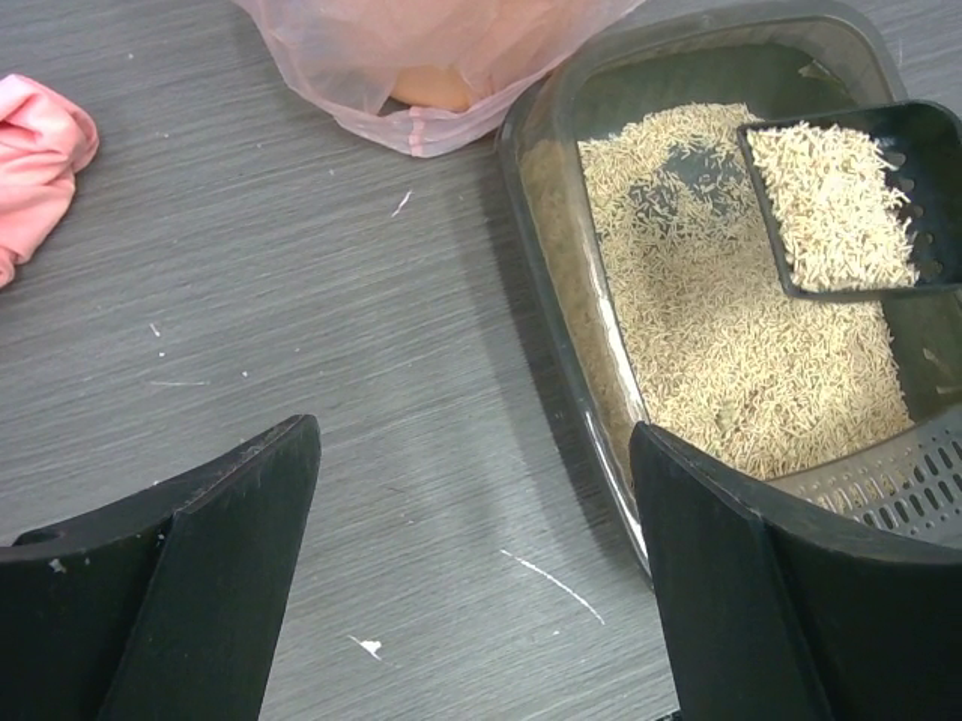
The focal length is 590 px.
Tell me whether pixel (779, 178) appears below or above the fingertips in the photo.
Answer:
In the photo, pixel (779, 178) is above the fingertips.
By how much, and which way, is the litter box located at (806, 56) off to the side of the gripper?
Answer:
Around 21.6 centimetres to the right.
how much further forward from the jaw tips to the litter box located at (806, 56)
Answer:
32.1 centimetres or so.
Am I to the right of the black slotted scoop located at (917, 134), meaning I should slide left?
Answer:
no
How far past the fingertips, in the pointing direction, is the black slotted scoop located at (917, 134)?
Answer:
20.2 centimetres from the fingertips.
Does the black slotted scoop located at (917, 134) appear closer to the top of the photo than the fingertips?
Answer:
Yes.
